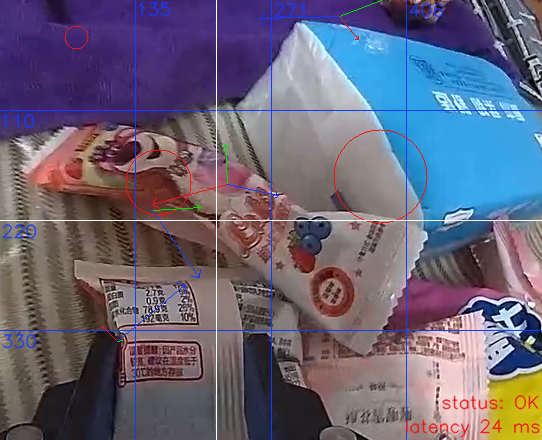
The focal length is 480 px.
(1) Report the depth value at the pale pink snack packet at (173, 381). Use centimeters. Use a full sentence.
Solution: The camera's distance to the pale pink snack packet at (173, 381) comes out to 11.2 centimeters.
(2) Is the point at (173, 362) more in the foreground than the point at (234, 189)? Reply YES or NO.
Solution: YES
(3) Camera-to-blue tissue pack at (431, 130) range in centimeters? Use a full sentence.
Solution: The camera's distance to the blue tissue pack at (431, 130) comes out to 15.5 centimeters.
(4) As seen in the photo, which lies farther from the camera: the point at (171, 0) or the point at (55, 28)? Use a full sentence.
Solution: Ranking the point at (171, 0) and the point at (55, 28) by depth, the farther comes out as the point at (171, 0).
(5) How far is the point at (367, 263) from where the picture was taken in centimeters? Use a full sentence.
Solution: The distance from the camera to the point at (367, 263) is 13.4 centimeters.
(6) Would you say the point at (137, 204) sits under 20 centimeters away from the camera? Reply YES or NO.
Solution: YES
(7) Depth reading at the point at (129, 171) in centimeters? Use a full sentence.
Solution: Along the camera's viewing axis, the point at (129, 171) is 14.0 centimeters out.
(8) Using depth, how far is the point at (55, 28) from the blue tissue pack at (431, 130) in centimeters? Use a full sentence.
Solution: Measured point to point, the point at (55, 28) and the blue tissue pack at (431, 130) are 12.7 centimeters apart.
